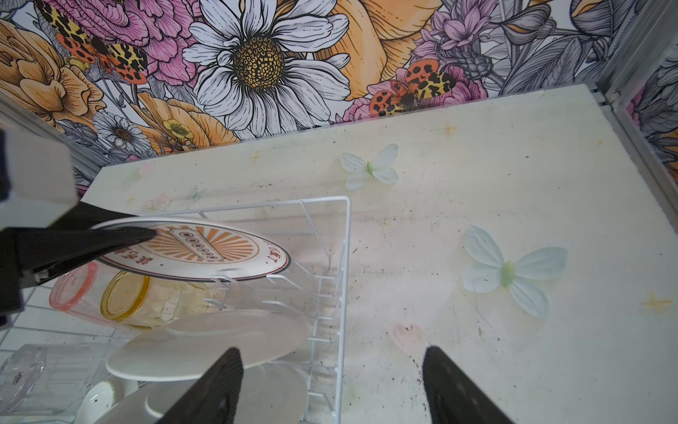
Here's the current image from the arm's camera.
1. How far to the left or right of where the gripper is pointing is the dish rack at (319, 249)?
17 mm to the left.
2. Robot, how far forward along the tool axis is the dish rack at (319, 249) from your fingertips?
246 mm forward.
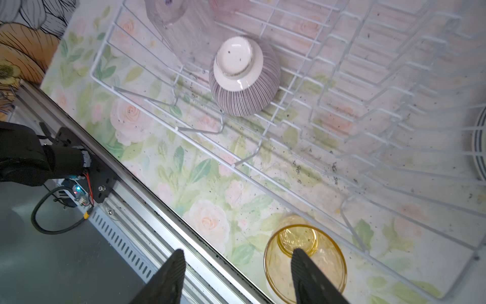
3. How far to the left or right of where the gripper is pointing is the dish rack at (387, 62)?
221 mm to the right.
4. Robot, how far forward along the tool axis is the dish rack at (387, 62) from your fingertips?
218 mm forward.
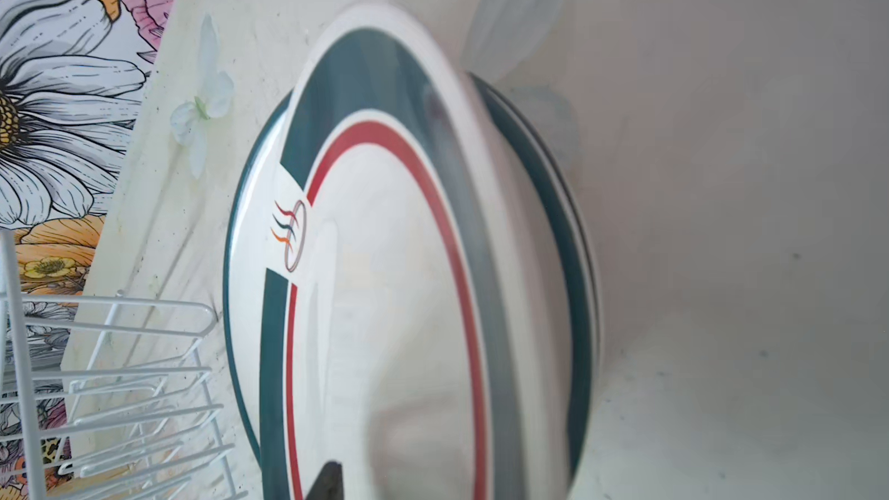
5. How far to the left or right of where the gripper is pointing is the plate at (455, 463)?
19 mm to the right.
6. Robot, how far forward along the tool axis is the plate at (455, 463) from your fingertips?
12 mm forward.
